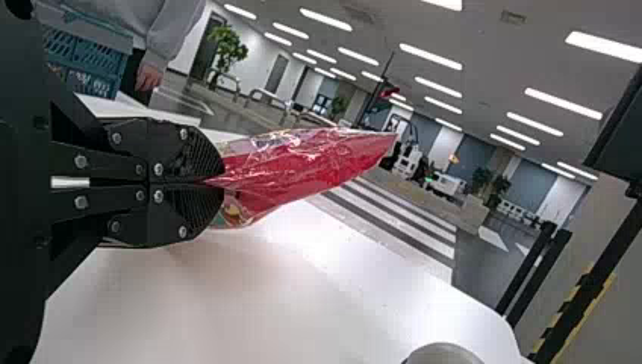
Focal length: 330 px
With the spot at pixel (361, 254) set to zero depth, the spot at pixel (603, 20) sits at 2.34 m.
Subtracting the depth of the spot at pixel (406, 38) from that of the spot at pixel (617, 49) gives -2.63 m.
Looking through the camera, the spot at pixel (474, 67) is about 5.67 m away.
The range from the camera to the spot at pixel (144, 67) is 1.28 m.
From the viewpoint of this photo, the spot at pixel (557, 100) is 5.37 m away.
